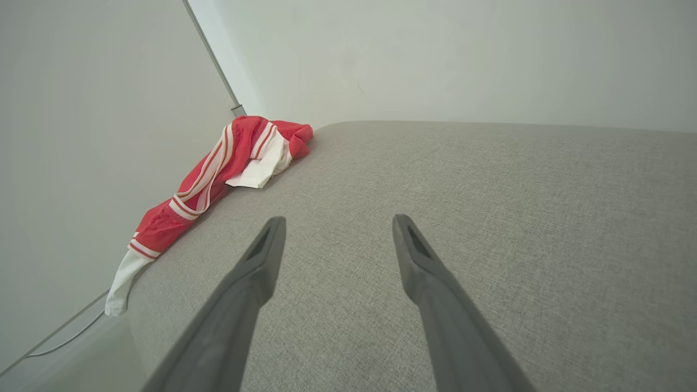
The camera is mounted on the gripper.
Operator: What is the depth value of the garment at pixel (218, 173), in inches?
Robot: Approximately 16.5 inches.
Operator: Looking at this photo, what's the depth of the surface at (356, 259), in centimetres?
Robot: Approximately 22.0 centimetres.
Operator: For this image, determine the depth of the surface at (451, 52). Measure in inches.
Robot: Approximately 19.5 inches.
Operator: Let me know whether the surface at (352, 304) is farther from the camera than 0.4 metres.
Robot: No.
